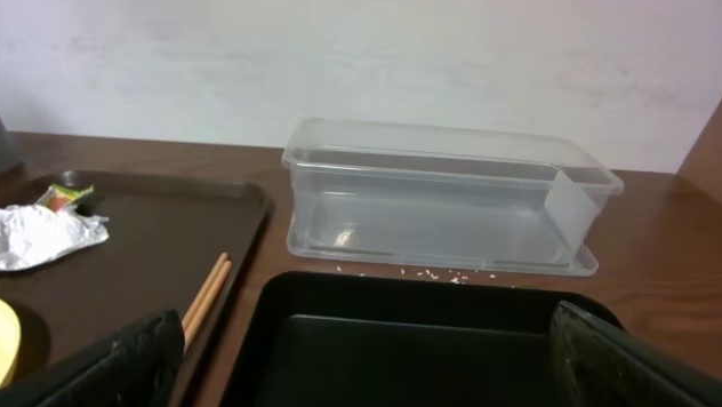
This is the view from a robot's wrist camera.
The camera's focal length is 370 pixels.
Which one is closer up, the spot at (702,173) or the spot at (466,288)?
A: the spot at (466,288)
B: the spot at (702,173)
A: the spot at (466,288)
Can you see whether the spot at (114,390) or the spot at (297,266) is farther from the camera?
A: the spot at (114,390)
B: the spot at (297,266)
B: the spot at (297,266)
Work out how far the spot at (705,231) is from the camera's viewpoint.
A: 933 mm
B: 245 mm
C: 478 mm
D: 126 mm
C: 478 mm
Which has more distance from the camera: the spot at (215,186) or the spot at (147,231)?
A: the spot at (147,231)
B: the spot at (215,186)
B: the spot at (215,186)
